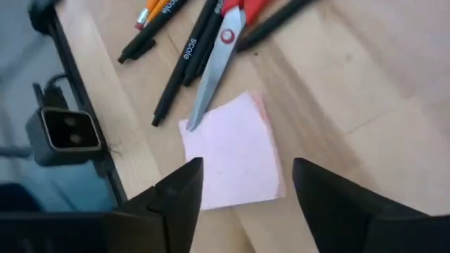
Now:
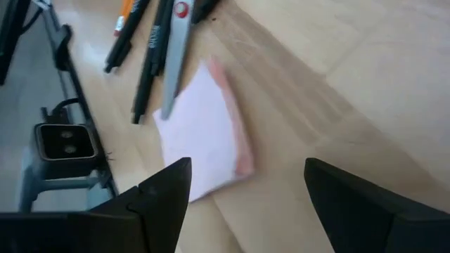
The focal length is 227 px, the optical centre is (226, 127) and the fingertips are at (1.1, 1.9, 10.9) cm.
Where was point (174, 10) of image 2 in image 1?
[220, 34]
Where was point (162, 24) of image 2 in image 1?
[200, 39]
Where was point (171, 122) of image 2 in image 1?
[198, 135]
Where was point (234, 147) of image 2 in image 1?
[275, 172]
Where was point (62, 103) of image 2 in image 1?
[52, 79]
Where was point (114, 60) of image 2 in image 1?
[132, 52]
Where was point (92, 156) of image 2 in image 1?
[96, 147]
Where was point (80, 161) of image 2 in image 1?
[85, 151]
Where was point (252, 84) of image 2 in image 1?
[285, 122]
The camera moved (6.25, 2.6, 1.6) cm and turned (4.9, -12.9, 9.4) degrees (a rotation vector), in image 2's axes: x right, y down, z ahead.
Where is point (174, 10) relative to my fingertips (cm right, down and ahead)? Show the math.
Match in image 1: (220, 34)
Lens distortion: small
With the camera's turn undone = (220, 34) rotated by (-4.9, 12.9, -9.4) degrees = (257, 53)
Shift in x = 257 − 174 = 83 px
Pixels from centre = 257 − 226 = 31 px
Depth = (focal length × move right − pixels from centre × move ahead) / shift = (227 × 6.25 − 31 × 1.6) / 83 = (1418.75 − 49.6) / 83 = 1369.15 / 83 = 16.5 cm
Right of the camera = (x − centre x) × depth / focal length = (174 − 226) × 16.5 / 227 = -3.8 cm
Down from the camera = (y − centre y) × depth / focal length = (10 − 127) × 16.5 / 227 = -8.5 cm
From the fingertips = (right, down, depth) − fingertips = (-3.8, -8.5, 16.5) − (1.1, 1.9, 10.9) = (-4.9, -10.4, 5.6) cm
Would closing now pinch that exact spot? no
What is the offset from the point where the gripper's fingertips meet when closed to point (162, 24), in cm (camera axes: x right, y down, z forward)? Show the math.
Match in image 1: (200, 39)
Lens distortion: small
With the camera's turn undone = (200, 39) rotated by (-4.9, 12.9, -9.4) degrees = (239, 62)
Shift in x = 239 − 162 = 77 px
Pixels from centre = 239 − 226 = 13 px
Depth = (focal length × move right − pixels from centre × move ahead) / shift = (227 × 6.25 − 13 × 1.6) / 77 = (1418.75 − 20.8) / 77 = 1397.95 / 77 = 18.2 cm
Right of the camera = (x − centre x) × depth / focal length = (162 − 226) × 18.2 / 227 = -5.1 cm
Down from the camera = (y − centre y) × depth / focal length = (24 − 127) × 18.2 / 227 = -8.3 cm
From the fingertips = (right, down, depth) − fingertips = (-5.1, -8.3, 18.2) − (1.1, 1.9, 10.9) = (-6.2, -10.2, 7.3) cm
Would closing now pinch that exact spot? no
